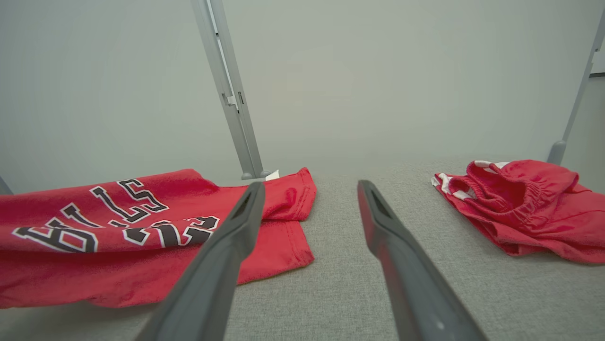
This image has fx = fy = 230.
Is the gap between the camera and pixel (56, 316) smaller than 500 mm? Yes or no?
yes
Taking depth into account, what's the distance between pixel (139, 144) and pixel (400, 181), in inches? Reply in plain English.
The direct distance between pixel (139, 144) and pixel (400, 181) works out to 32.1 in.
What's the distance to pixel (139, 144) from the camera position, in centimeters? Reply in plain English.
The z-distance from the camera to pixel (139, 144) is 77.3 cm.
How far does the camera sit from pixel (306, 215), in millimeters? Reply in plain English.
Pixel (306, 215) has a depth from the camera of 316 mm.
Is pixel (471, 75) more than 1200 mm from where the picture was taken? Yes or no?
no
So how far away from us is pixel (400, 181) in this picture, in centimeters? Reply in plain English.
Seen from the camera, pixel (400, 181) lies at a depth of 37.6 cm.
